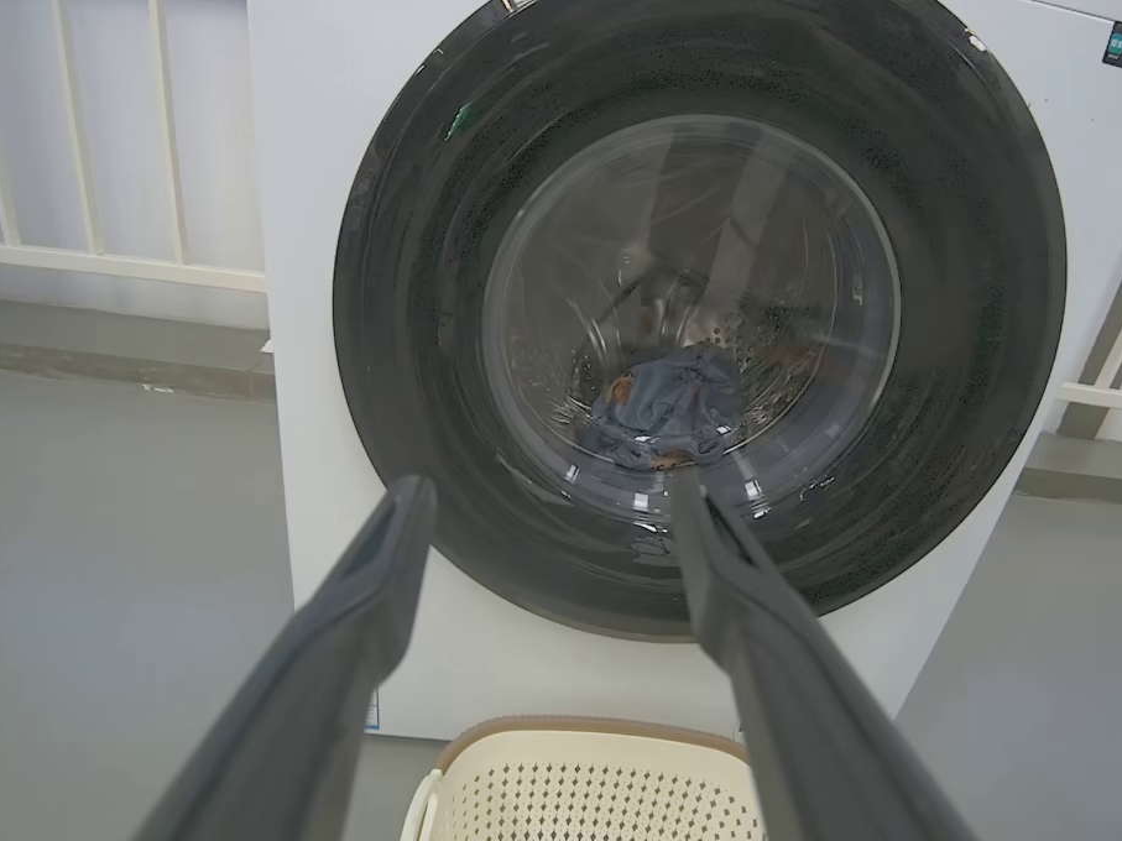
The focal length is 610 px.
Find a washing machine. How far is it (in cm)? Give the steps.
Position in the image: (711, 193)
Endpoints: (275, 344), (1087, 344)
Size in the image = 1087 - 275 = 812 px
Actual size ≈ 56.4 cm
Distance from the camera = focal length * actual size / size in the image = 610 * 56.4 / 812 = 42.4 cm
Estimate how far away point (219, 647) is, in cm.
66.5
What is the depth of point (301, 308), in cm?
40.7
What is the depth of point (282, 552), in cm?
80.8
